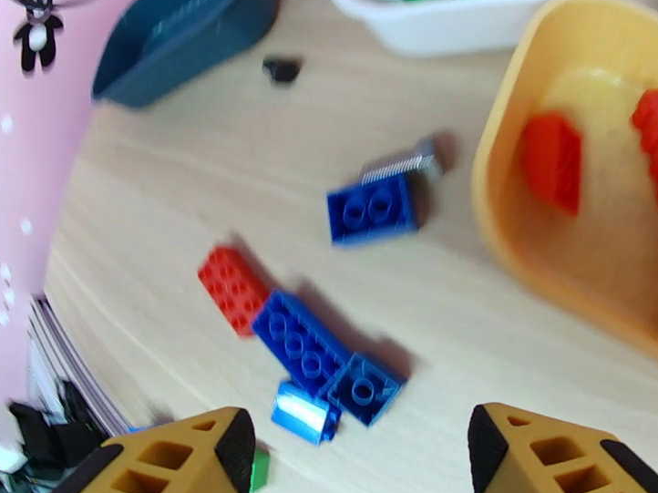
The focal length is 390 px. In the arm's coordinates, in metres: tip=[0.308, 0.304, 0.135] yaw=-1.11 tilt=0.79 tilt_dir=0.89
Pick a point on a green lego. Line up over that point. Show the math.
Green lego: pixel (263, 464)
Going straight down, the gripper lands at: (447, 369)
Offset right in the image ≈ -0.126 m
Offset up in the image ≈ -0.079 m
Image right, in the arm's axes = (cos(yaw), sin(yaw)) = (cos(-1.11), sin(-1.11)) = (0.445, -0.896)
Image up, in the arm's axes = (-sin(yaw), cos(yaw)) = (0.896, 0.445)
Move = offset right × image right + offset up × image up = -0.126 × (0.445, -0.896) + (-0.079) × (0.896, 0.445) = (-0.127, 0.078) m
Target = tip + move = (0.308, 0.304) + (-0.127, 0.078) = (0.181, 0.382) m
Distance to move = √((-0.127)² + 0.078²) = 0.149 m
Already lined up (within 0.02 m)? 0.149 ≥ 0.02, so no
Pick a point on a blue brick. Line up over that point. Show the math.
Blue brick: pixel (370, 212)
Going straight down, the gripper lands at: (447, 369)
Offset right in the image ≈ -0.036 m
Offset up in the image ≈ 0.088 m
Image right, in the arm's axes = (cos(yaw), sin(yaw)) = (cos(-1.11), sin(-1.11)) = (0.445, -0.896)
Image up, in the arm's axes = (-sin(yaw), cos(yaw)) = (0.896, 0.445)
Move = offset right × image right + offset up × image up = -0.036 × (0.445, -0.896) + 0.088 × (0.896, 0.445) = (0.063, 0.071) m
Target = tip + move = (0.308, 0.304) + (0.063, 0.071) = (0.371, 0.375) m
Distance to move = √(0.063² + 0.071²) = 0.095 m
Already lined up (within 0.02 m)? 0.095 ≥ 0.02, so no
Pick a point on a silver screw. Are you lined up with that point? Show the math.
Silver screw: pixel (420, 159)
Going straight down, the gripper lands at: (447, 369)
Offset right in the image ≈ -0.005 m
Offset up in the image ≈ 0.116 m
Image right, in the arm's axes = (cos(yaw), sin(yaw)) = (cos(-1.11), sin(-1.11)) = (0.445, -0.896)
Image up, in the arm's axes = (-sin(yaw), cos(yaw)) = (0.896, 0.445)
Move = offset right × image right + offset up × image up = -0.005 × (0.445, -0.896) + 0.116 × (0.896, 0.445) = (0.102, 0.056) m
Target = tip + move = (0.308, 0.304) + (0.102, 0.056) = (0.410, 0.360) m
Distance to move = √(0.102² + 0.056²) = 0.116 m
Lined up (within 0.02 m)? 0.116 ≥ 0.02, so no
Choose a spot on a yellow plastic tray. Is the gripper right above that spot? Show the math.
Yellow plastic tray: pixel (592, 50)
Going straight down, the gripper lands at: (447, 369)
Offset right in the image ≈ 0.111 m
Offset up in the image ≈ 0.172 m
Image right, in the arm's axes = (cos(yaw), sin(yaw)) = (cos(-1.11), sin(-1.11)) = (0.445, -0.896)
Image up, in the arm's axes = (-sin(yaw), cos(yaw)) = (0.896, 0.445)
Move = offset right × image right + offset up × image up = 0.111 × (0.445, -0.896) + 0.172 × (0.896, 0.445) = (0.204, -0.023) m
Target = tip + move = (0.308, 0.304) + (0.204, -0.023) = (0.512, 0.281) m
Distance to move = √(0.204² + (-0.023)²) = 0.205 m
Lined up (within 0.02 m)? 0.205 ≥ 0.02, so no
